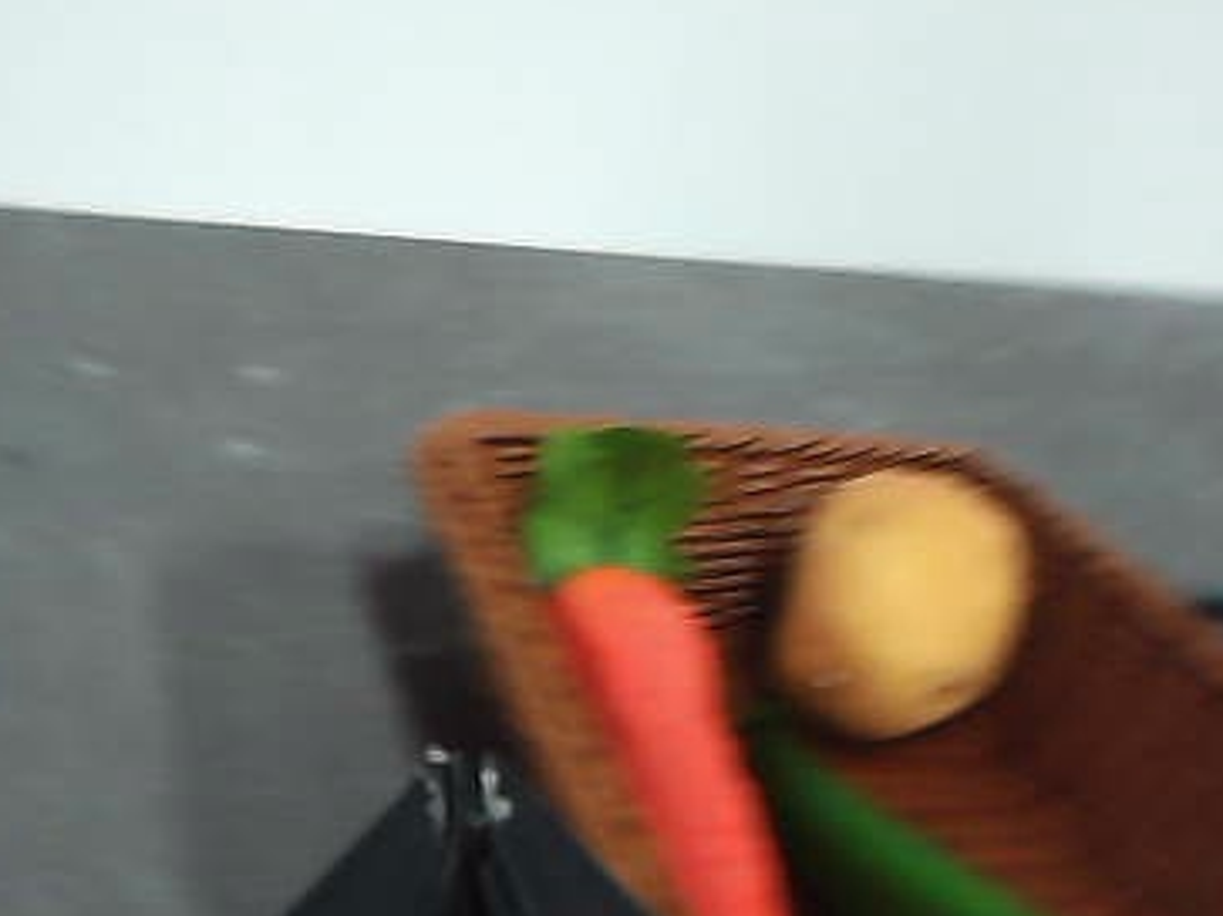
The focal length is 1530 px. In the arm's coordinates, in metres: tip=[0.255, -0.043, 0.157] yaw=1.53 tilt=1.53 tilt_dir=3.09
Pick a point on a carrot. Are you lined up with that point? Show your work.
Carrot: at (678, 752)
Spot straight below the gripper: below the image
Error right in the image ~ 0.068 m
Error up in the image ~ 0.181 m
Image right, in the arm's axes = (cos(yaw), sin(yaw)) = (cos(1.53), sin(1.53)) = (0.041, 0.999)
Image up, in the arm's axes = (-sin(yaw), cos(yaw)) = (-0.999, 0.041)
Move = error right * image right + error up * image up = 0.068 * (0.041, 0.999) + 0.181 * (-0.999, 0.041) = (-0.178, 0.075) m
Goal = tip + move = (0.255, -0.043) + (-0.178, 0.075) = (0.077, 0.032) m
Length of the move = sqrt((-0.178)**2 + 0.075**2) = 0.193 m
Lined up (within 0.02 m)? 0.193 >= 0.02, so no
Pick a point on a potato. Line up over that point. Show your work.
Potato: at (901, 601)
Spot straight below the gripper: below the image
Error right in the image ~ 0.125 m
Error up in the image ~ 0.231 m
Image right, in the arm's axes = (cos(yaw), sin(yaw)) = (cos(1.53), sin(1.53)) = (0.041, 0.999)
Image up, in the arm's axes = (-sin(yaw), cos(yaw)) = (-0.999, 0.041)
Move = error right * image right + error up * image up = 0.125 * (0.041, 0.999) + 0.231 * (-0.999, 0.041) = (-0.226, 0.134) m
Goal = tip + move = (0.255, -0.043) + (-0.226, 0.134) = (0.029, 0.091) m
Length of the move = sqrt((-0.226)**2 + 0.134**2) = 0.263 m
Lined up before moving (within 0.02 m)? 0.263 >= 0.02, so no
